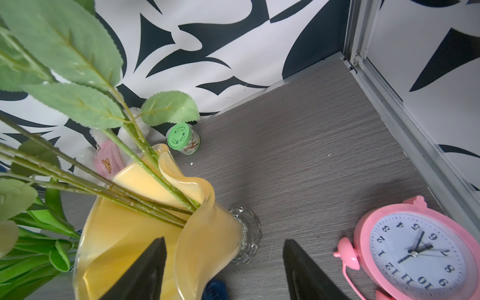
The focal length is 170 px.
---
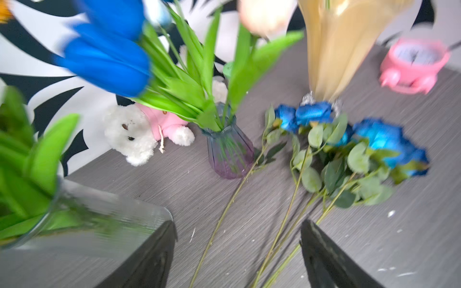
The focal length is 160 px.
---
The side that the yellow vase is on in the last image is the right.
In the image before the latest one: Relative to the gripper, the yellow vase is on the left.
